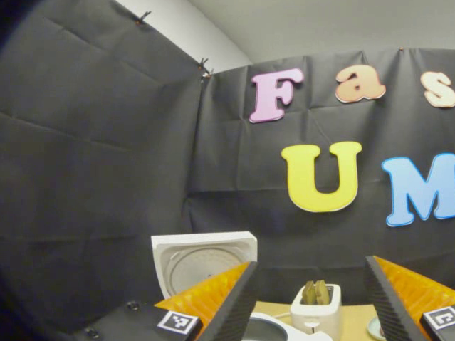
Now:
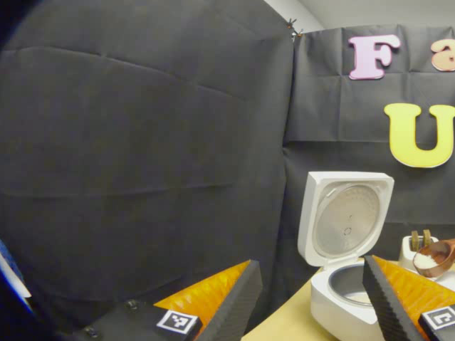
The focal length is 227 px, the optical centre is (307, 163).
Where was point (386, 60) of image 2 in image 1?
[287, 97]
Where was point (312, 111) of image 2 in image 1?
[213, 159]
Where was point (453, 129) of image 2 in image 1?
[358, 166]
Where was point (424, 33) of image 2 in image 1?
[331, 61]
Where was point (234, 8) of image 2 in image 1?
[136, 56]
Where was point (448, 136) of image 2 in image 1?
[351, 175]
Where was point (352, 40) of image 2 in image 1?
[255, 78]
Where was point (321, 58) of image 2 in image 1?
[225, 101]
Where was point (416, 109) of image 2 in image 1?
[314, 150]
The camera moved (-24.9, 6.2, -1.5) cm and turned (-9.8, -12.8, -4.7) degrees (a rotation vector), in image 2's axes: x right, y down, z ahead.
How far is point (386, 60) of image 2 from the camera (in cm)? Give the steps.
In image 1: (287, 97)
Lens distortion: too large to triangulate
Estimated depth ≈ 106.5 cm
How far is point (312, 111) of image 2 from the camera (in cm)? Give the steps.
In image 1: (213, 159)
Lens distortion: too large to triangulate
Estimated depth ≈ 118.4 cm
